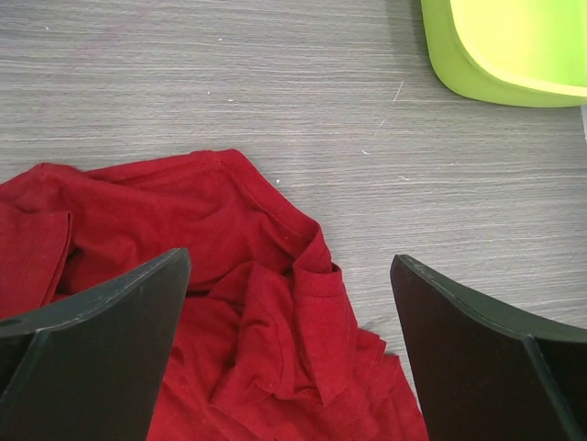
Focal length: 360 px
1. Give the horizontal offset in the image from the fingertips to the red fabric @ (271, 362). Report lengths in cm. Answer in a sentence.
The off-center distance of the red fabric from the gripper centerline is 1.5 cm left.
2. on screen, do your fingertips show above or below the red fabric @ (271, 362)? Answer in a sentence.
In the picture, the fingertips are above the red fabric @ (271, 362).
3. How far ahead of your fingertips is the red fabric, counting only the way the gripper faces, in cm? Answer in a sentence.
Looking down the gripper's axis, the fingertips are behind the red fabric by 0.9 cm.
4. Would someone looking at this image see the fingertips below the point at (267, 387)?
No.
